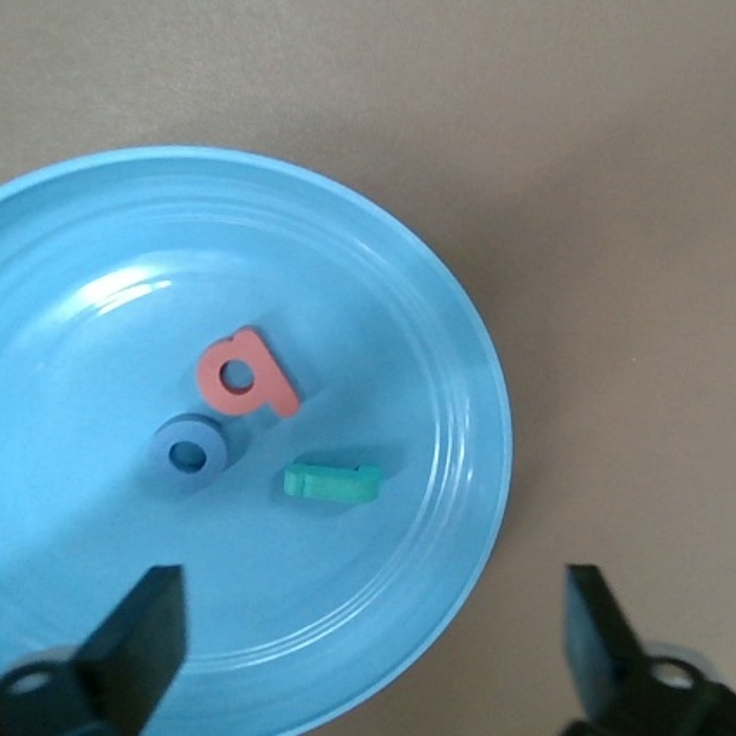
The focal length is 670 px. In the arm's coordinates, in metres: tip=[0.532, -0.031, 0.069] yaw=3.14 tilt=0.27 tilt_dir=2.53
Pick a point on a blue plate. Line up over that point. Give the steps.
Blue plate: pixel (35, 338)
Going straight down, the gripper lands at: (347, 473)
Gap right in the image ≈ -0.090 m
Gap up in the image ≈ 0.051 m
Image right, in the arm's axes = (cos(yaw), sin(yaw)) = (cos(3.14), sin(3.14)) = (-1.000, 0.002)
Image up, in the arm's axes = (-sin(yaw), cos(yaw)) = (-0.002, -1.000)
Move = gap right · image right + gap up · image up = -0.090 · (-1.000, 0.002) + 0.051 · (-0.002, -1.000) = (0.090, -0.051) m
Goal = tip + move = (0.532, -0.031) + (0.090, -0.051) = (0.622, -0.082) m
Length of the move = √(0.090² + (-0.051)²) = 0.103 m
Lined up before the move (within 0.02 m)? 0.103 ≥ 0.02, so no
